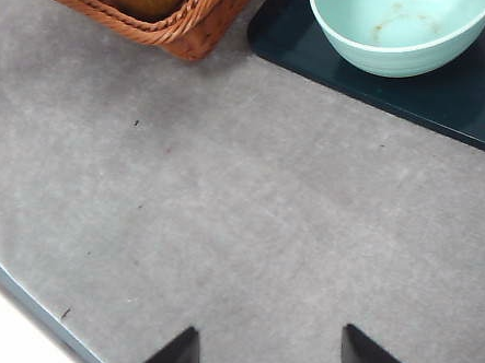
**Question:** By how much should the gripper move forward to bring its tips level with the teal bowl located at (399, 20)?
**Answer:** 11.5 inches.

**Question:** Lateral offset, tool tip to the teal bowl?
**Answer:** Right by 3.8 inches.

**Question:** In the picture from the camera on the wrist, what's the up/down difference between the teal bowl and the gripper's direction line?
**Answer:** Up by 3.2 inches.

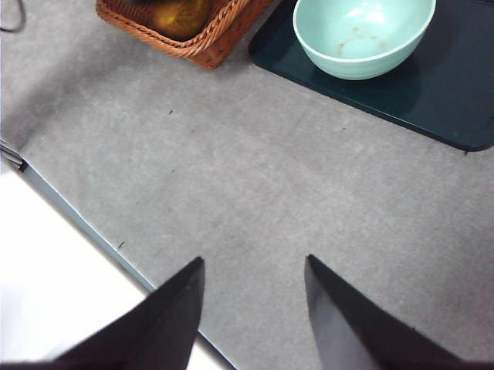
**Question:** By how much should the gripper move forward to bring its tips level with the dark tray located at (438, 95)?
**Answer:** 8.6 inches.

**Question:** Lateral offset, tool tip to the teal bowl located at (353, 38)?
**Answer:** Right by 4.1 inches.

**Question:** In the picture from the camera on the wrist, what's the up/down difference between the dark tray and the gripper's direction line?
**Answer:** Up by 1.3 inches.

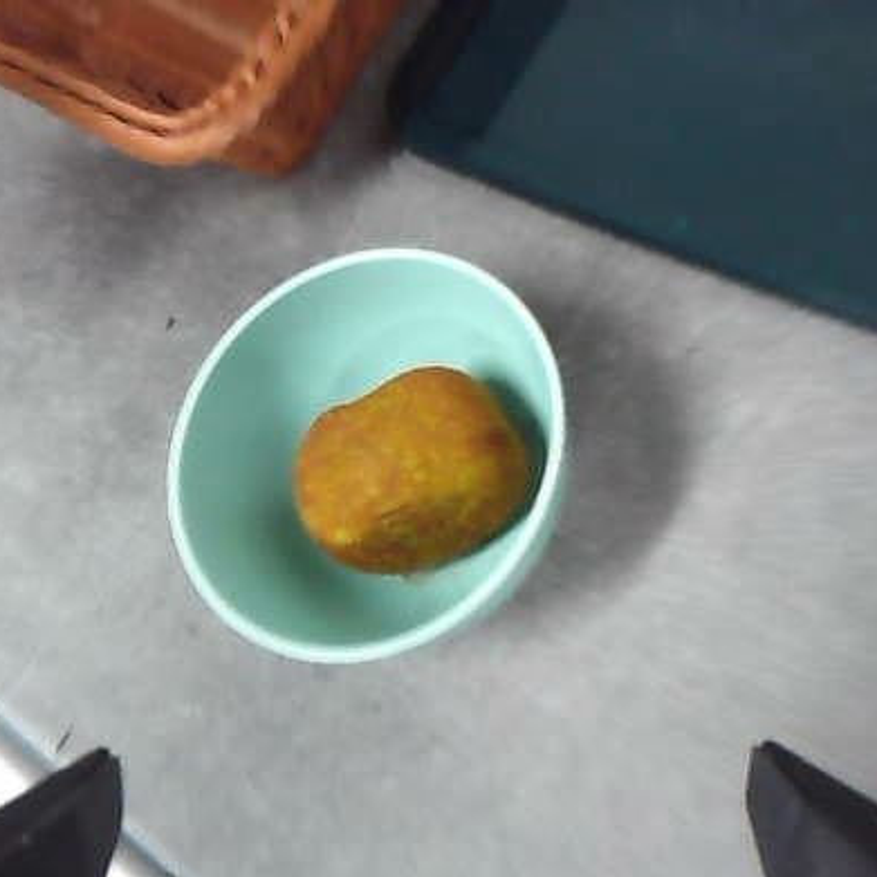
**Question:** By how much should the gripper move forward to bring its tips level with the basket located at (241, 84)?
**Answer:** 9.8 inches.

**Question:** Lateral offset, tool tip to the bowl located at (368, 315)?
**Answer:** Left by 0.8 inches.

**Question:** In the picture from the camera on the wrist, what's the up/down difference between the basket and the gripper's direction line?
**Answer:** Up by 3.5 inches.

